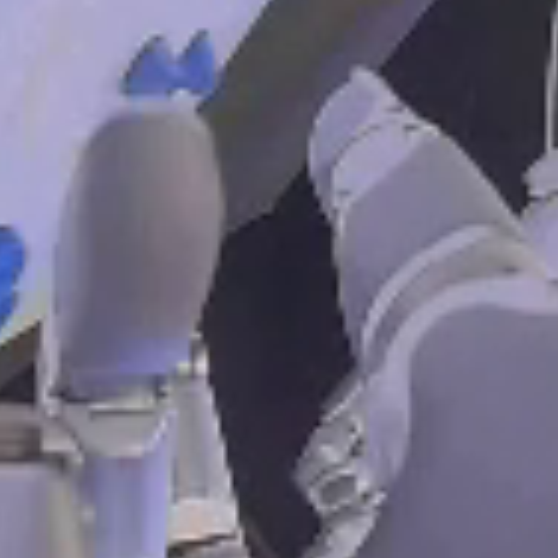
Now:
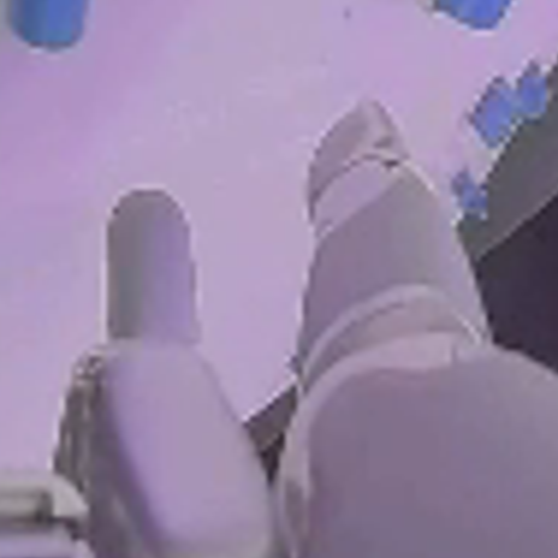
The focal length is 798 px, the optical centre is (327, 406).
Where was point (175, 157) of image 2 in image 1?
out of view
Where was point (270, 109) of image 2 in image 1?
out of view
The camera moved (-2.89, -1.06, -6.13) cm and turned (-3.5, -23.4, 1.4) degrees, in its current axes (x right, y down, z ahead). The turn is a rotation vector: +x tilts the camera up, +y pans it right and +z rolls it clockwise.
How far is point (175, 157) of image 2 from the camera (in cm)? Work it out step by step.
In image 1: out of view, so can't triangulate
Depth ~ 21.2 cm
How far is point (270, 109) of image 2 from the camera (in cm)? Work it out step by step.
In image 1: out of view, so can't triangulate
Depth ~ 23.2 cm
